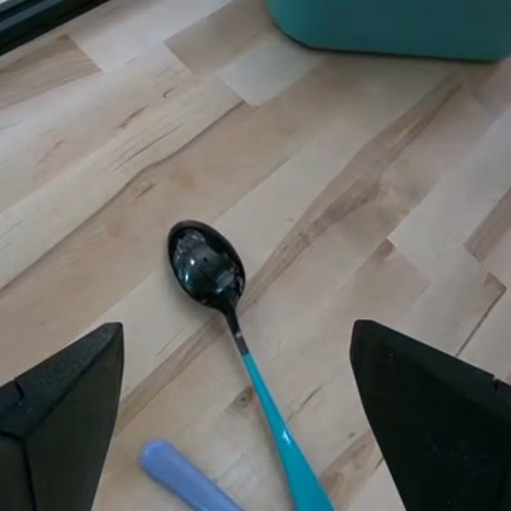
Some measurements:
**Which side of the fingers is the black bowl seen at (x=207, y=263) on, and how far over?**
Left: 0.4 centimeters.

**How far in front of the tool tip does the black bowl seen at (x=207, y=263) sit along the gripper's axis, ignoring sideways offset?**
16.5 centimeters.

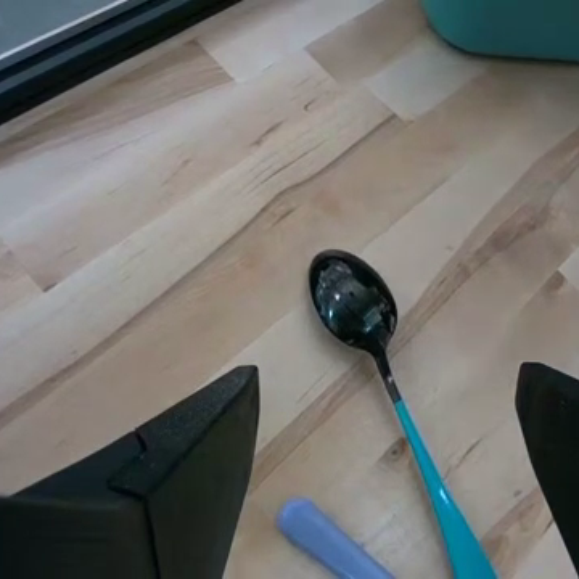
**Which side of the fingers is the teal handle seen at (x=431, y=480) on, and how far over?**
Right: 3.4 centimeters.

**How far in front of the tool tip does the teal handle seen at (x=431, y=480) sit along the gripper's axis, ignoring sideways offset?**
11.7 centimeters.

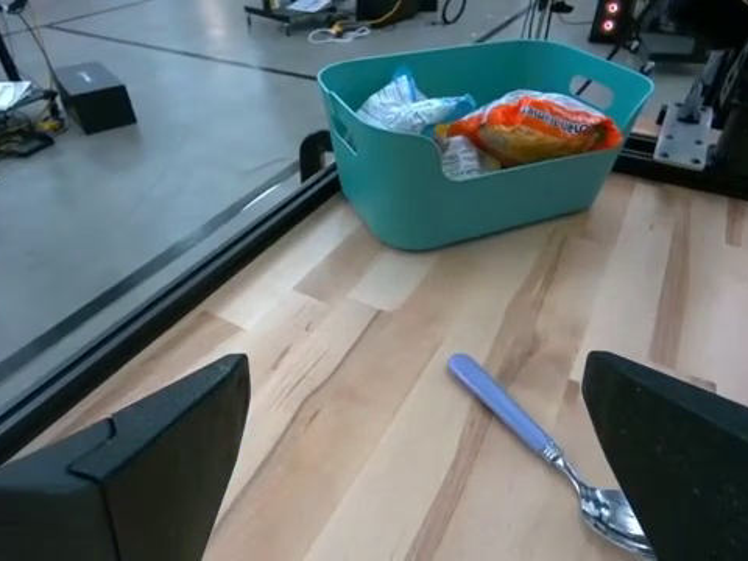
**Which side of the fingers is the smooth teal tub seen at (x=493, y=194) on, and how far over?**
Right: 8.9 centimeters.

**How far in front of the tool tip does the smooth teal tub seen at (x=493, y=194) sit along the gripper's axis, ignoring sideways offset?**
32.4 centimeters.

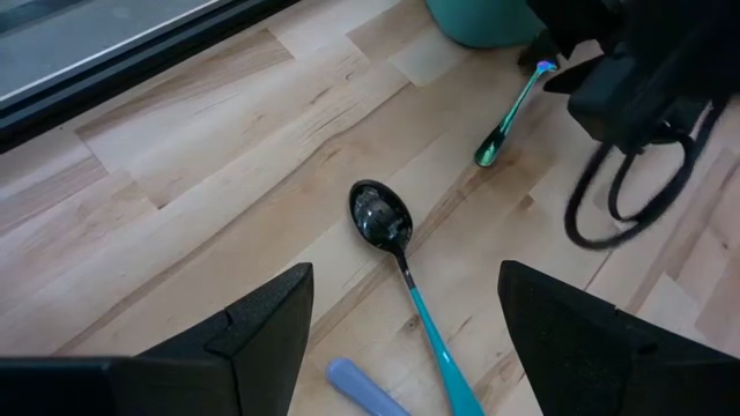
**How far in front of the tool tip does the black-bowled spoon seen at (x=387, y=225) sit along the gripper's axis, ignoring sideways offset?**
15.9 centimeters.

